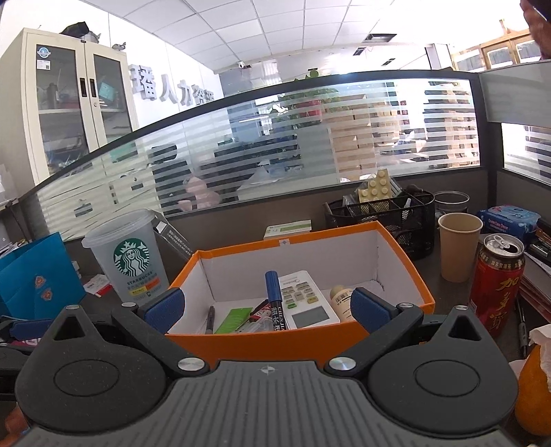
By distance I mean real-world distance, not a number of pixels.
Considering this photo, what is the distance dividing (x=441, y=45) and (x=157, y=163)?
19.305 ft

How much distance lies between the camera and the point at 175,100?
268.8 centimetres

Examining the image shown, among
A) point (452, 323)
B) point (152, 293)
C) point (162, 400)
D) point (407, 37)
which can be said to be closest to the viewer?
point (162, 400)

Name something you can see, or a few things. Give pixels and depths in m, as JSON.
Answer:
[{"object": "orange box", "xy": [299, 338], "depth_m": 0.197}]

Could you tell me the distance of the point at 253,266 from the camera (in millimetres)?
405

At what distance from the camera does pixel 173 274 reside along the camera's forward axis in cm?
59.3

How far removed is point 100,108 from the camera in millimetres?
1024

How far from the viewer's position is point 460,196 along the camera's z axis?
0.431 meters

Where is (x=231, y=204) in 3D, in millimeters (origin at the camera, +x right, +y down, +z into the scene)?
(-71, -51, 547)

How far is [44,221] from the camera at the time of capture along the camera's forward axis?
2.244 feet

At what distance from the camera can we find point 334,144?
48.0 centimetres

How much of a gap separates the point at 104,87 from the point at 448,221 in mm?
1603

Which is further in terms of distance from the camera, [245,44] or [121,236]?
[245,44]

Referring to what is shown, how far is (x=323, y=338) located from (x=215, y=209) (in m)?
0.416

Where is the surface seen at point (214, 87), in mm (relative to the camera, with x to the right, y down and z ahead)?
(-924, -2587, 4141)

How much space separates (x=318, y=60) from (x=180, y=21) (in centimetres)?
308.0

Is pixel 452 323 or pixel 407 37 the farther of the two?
pixel 407 37

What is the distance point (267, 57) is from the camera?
407.6 centimetres
